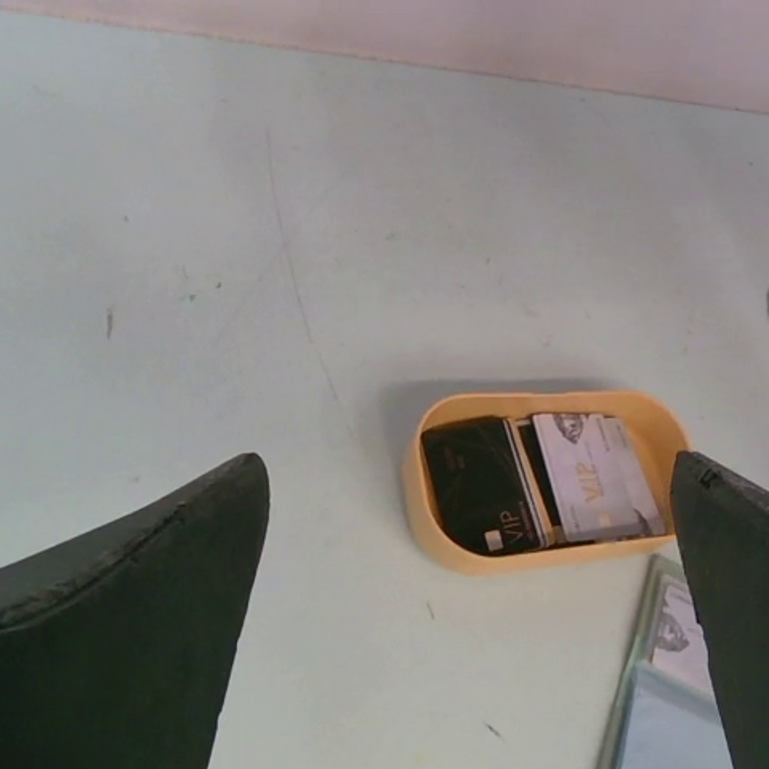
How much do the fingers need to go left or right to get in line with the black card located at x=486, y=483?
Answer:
right 0.008 metres
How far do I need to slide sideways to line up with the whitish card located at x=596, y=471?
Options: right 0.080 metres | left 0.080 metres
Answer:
right 0.080 metres
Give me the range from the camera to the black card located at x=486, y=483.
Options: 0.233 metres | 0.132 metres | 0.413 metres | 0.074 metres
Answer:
0.413 metres
